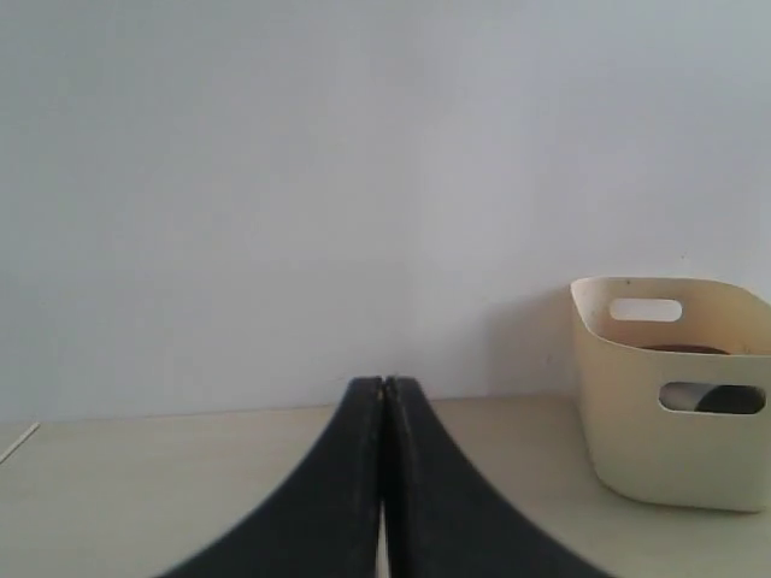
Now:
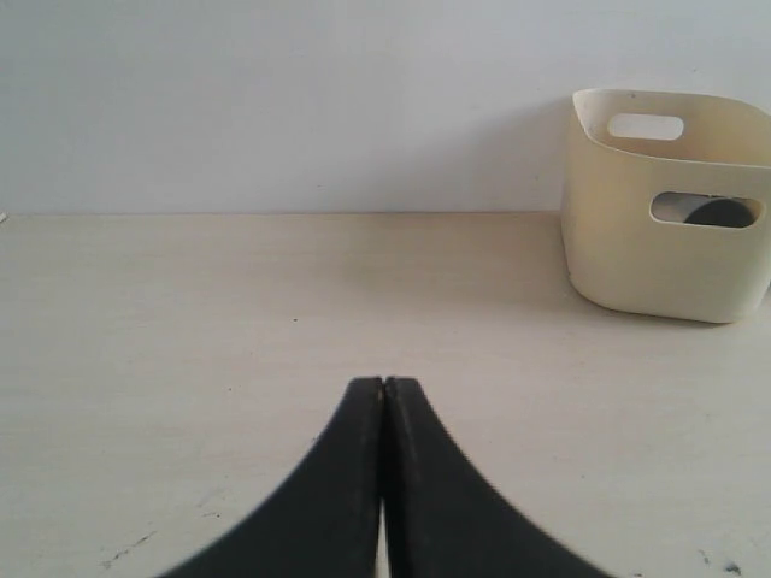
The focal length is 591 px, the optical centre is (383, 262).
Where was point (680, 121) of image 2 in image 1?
[677, 303]
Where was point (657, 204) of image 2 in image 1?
[665, 392]
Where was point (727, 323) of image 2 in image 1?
[755, 512]
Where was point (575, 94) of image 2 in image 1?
[573, 284]
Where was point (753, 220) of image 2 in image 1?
[760, 407]
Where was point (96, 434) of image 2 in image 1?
out of view
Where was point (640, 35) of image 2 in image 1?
[625, 231]
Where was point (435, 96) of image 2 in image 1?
[444, 292]
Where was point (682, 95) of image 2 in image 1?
[675, 280]
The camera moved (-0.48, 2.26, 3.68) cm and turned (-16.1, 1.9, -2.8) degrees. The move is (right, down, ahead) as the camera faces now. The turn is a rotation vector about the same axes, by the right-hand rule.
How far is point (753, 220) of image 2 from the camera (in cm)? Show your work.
Match in image 1: (760, 407)
Lens distortion: small
With the camera's turn undone = (760, 407) rotated by (16.1, -1.9, 2.8) degrees = (719, 254)
Disparity in x = 719 − 753 = -34 px
Pixels from centre = 719 − 383 = 336 px
Depth = (focal length × move right − pixels from centre × move ahead) / disparity = (591 × (-0.48) − 336 × 3.68) / (-34) = (-283.68 − 1236.48) / (-34) = -1520.16 / (-34) = 44.7 cm
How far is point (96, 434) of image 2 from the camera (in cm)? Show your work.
Match in image 1: out of view, so can't triangulate
Estimated depth ≈ 38.4 cm
